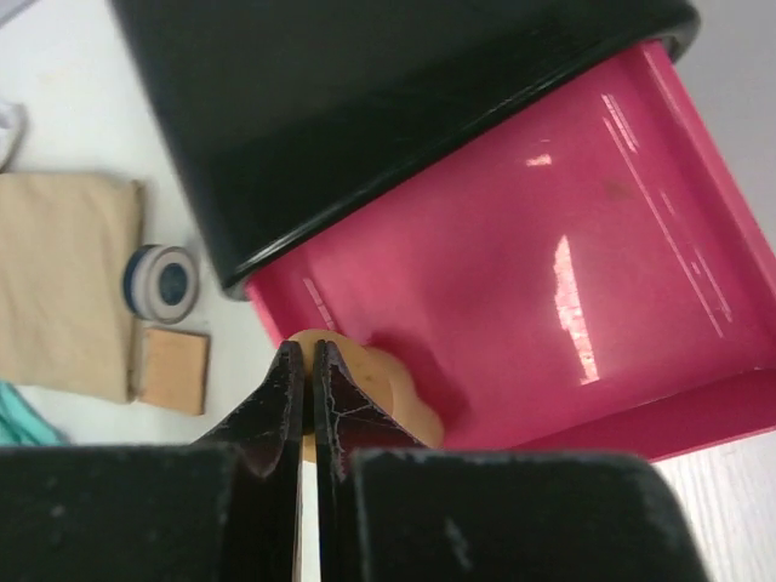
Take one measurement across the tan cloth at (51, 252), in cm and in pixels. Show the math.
Real span ≈ 20.6 cm
Opposite edges: (44, 386), (56, 174)
Apparent span = sqrt((56 - 44)^2 + (386 - 174)^2) = 212 px
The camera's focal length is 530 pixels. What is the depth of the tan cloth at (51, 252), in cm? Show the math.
Depth = focal length * real span / apparent span = 530 * 20.6 / 212 = 51.5 cm
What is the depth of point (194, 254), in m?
0.449
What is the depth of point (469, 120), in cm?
16.9
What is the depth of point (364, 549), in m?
0.031
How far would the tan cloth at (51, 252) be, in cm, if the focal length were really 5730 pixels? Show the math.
Depth = focal length * real span / apparent span = 5730 * 20.6 / 212 = 556.8 cm
